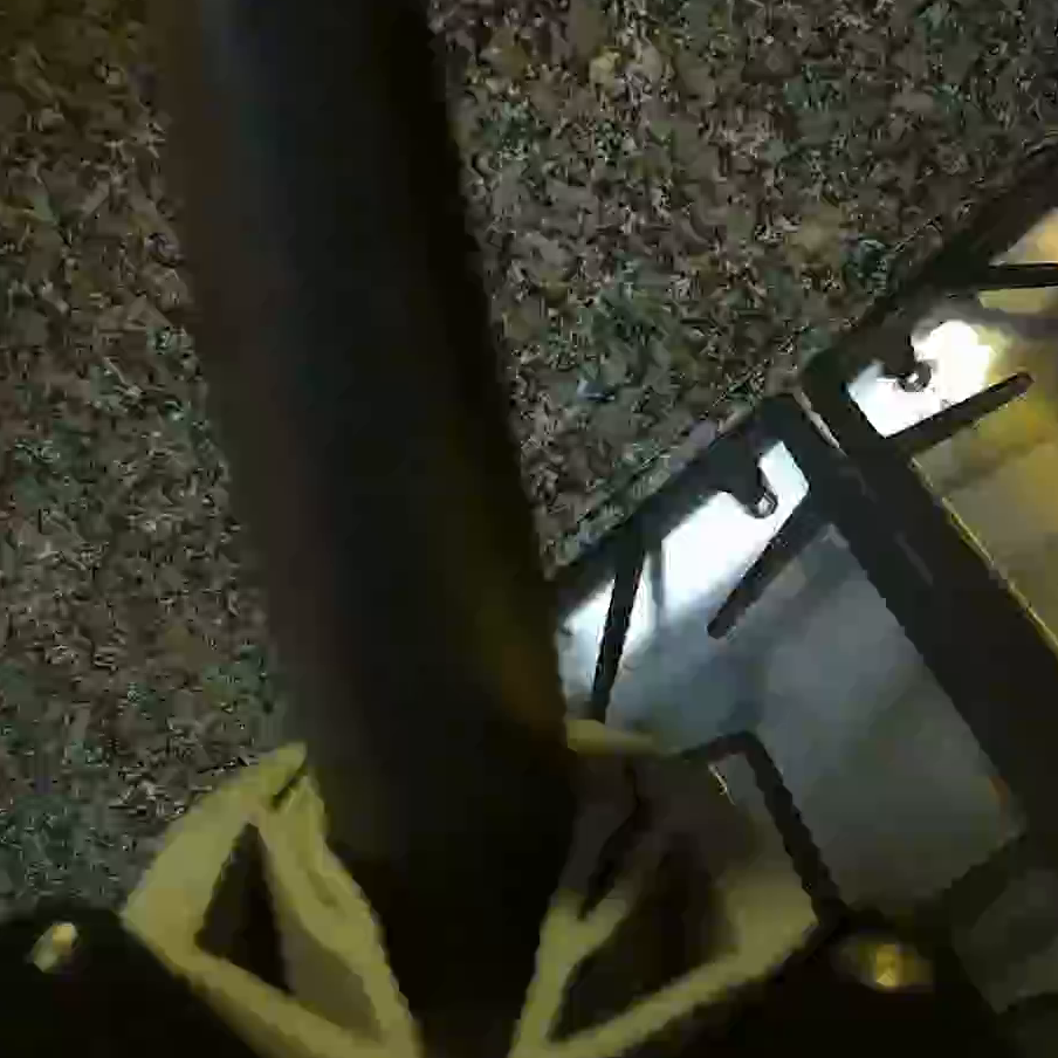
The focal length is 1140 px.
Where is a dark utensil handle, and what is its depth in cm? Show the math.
Position in the image: (352, 368)
Edge pixels: (228, 452), (503, 394)
Apparent size = √((503 - 228)² + (452 - 394)²) = 281 px
True size ≈ 2.1 cm
Distance = focal length × true size / apparent size = 1140 × 2.1 / 281 = 8.5 cm
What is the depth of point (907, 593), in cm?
37.7
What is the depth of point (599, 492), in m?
0.578
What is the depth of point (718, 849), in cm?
9.1
